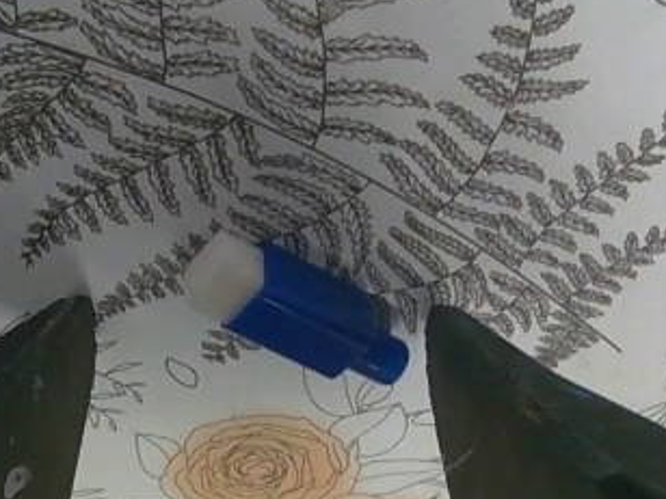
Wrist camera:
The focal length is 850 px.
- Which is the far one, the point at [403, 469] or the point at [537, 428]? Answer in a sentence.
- Of the point at [403, 469] and the point at [537, 428], the one farther from the camera is the point at [403, 469].
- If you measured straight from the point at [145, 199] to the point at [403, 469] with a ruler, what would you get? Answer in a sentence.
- A string stretched from the point at [145, 199] to the point at [403, 469] would measure 89 mm.
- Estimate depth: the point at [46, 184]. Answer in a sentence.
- The distance between the lens and the point at [46, 184] is 129 mm.
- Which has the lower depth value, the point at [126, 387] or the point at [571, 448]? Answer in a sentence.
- Between the point at [126, 387] and the point at [571, 448], the one that comes first in depth is the point at [571, 448].
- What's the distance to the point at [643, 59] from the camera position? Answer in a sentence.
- The estimated depth of the point at [643, 59] from the camera is 125 mm.
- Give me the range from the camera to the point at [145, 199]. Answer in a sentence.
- Looking through the camera, the point at [145, 199] is about 133 mm away.
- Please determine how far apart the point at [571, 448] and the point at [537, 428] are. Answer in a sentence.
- The distance of the point at [571, 448] from the point at [537, 428] is about 7 mm.
